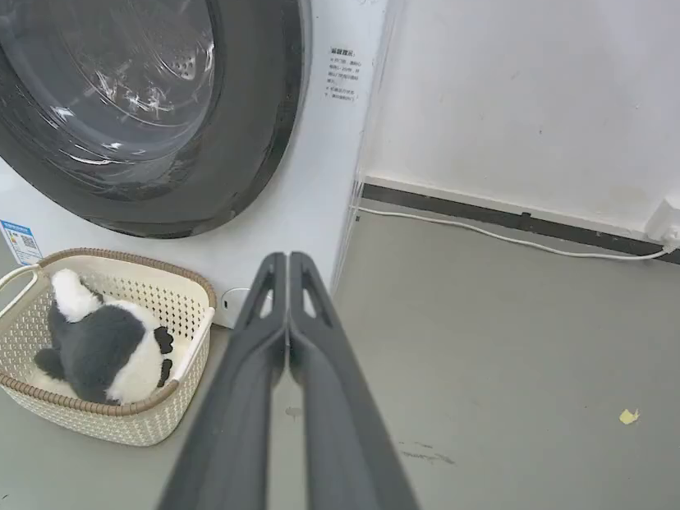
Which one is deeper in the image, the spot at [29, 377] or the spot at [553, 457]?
spot at [553, 457]

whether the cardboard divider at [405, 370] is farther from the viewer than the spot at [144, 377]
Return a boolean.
No cardboard divider visible

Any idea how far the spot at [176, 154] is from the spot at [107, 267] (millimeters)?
270

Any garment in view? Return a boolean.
False

